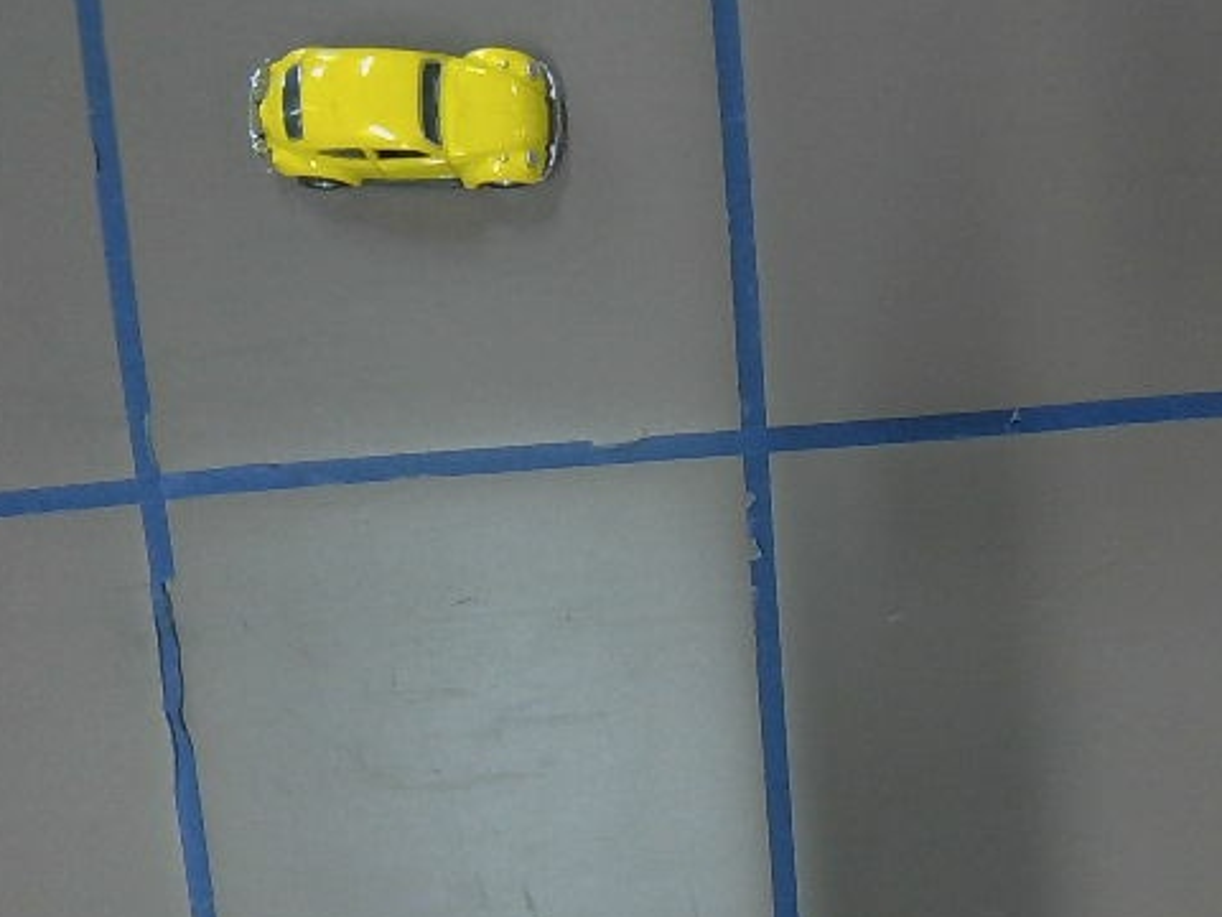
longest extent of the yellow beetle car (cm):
11
